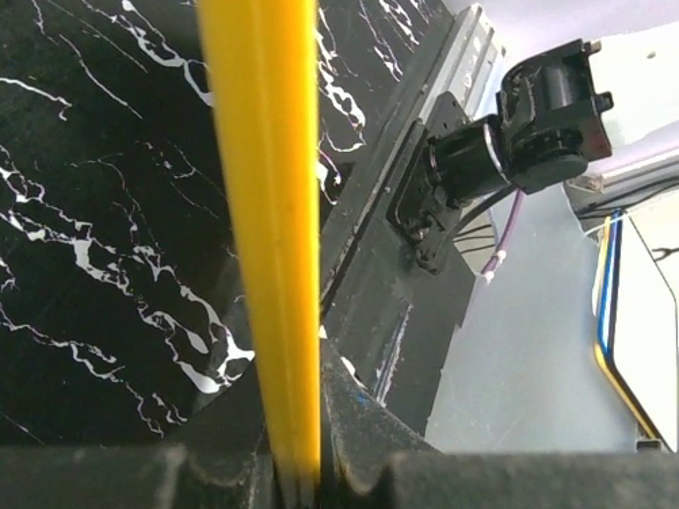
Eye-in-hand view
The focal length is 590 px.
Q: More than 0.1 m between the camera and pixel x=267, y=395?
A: No.
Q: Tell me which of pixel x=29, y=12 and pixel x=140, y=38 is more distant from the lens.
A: Pixel x=140, y=38.
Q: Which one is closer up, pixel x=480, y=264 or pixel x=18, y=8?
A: Pixel x=18, y=8.
